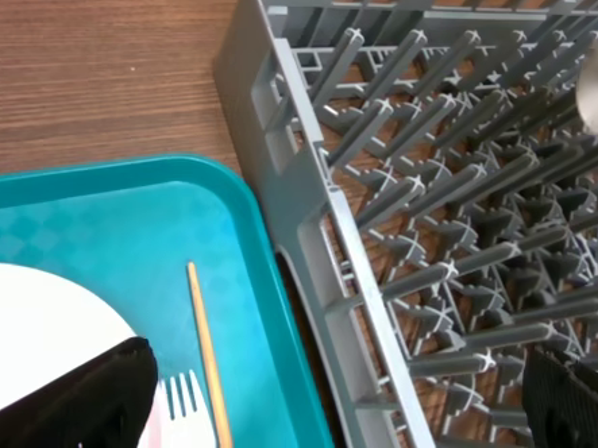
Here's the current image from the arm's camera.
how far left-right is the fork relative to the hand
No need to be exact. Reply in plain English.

In the left-right direction, the fork is displaced from the claw by 84 millimeters left.

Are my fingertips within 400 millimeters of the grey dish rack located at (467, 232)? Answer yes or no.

yes

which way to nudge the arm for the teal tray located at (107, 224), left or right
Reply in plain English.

Compared with the jaws, the teal tray is off to the left.

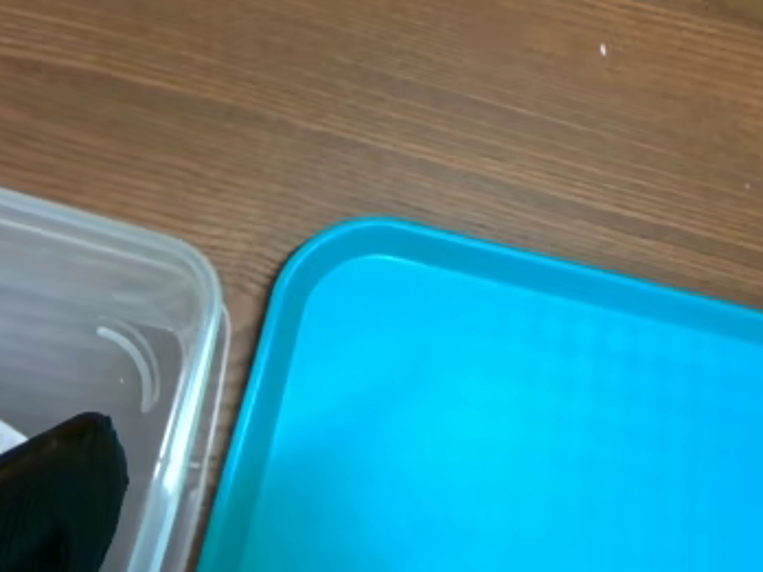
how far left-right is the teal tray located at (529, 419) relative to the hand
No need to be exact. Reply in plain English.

In the left-right direction, the teal tray is displaced from the claw by 31 millimeters right.

